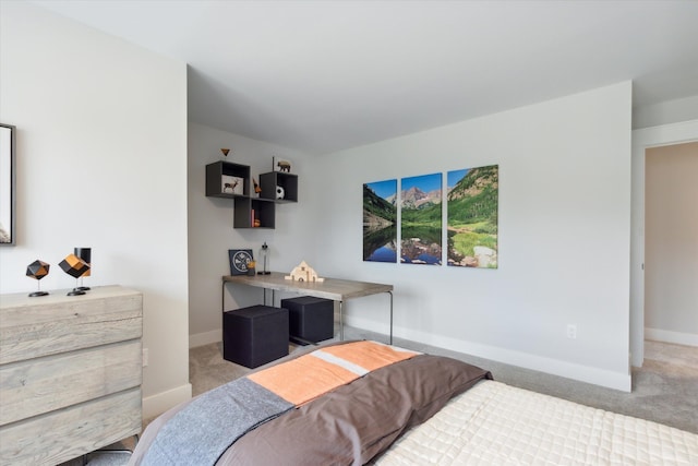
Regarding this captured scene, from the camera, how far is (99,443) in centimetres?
170

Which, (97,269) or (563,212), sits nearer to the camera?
(97,269)

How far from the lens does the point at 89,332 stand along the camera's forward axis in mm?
1657

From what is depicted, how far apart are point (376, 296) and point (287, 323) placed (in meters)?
1.36

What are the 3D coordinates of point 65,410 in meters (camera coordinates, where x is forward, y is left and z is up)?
(1.60, 1.33, -0.83)

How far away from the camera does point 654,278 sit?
4082mm

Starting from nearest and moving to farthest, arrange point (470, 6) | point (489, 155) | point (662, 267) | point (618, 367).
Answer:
point (470, 6)
point (618, 367)
point (489, 155)
point (662, 267)

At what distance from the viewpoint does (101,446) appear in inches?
67.2

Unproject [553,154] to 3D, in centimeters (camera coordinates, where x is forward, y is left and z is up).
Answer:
(300, -180, 69)

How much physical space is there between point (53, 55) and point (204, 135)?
6.07 ft

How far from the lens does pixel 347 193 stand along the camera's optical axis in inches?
182

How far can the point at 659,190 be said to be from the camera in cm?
411

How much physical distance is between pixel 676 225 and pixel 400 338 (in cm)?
349

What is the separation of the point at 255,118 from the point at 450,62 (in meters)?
1.99

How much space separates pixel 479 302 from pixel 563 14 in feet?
8.06

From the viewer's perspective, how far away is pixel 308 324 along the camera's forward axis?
3.69 meters

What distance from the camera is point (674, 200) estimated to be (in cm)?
402

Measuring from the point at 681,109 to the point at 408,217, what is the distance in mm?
2564

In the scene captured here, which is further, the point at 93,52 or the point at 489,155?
the point at 489,155

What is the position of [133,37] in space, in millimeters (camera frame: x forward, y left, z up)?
(2115, 1336, 1211)

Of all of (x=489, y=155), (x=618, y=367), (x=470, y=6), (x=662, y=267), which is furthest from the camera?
(x=662, y=267)

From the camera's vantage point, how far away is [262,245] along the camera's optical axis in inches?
169

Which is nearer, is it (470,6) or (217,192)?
(470,6)
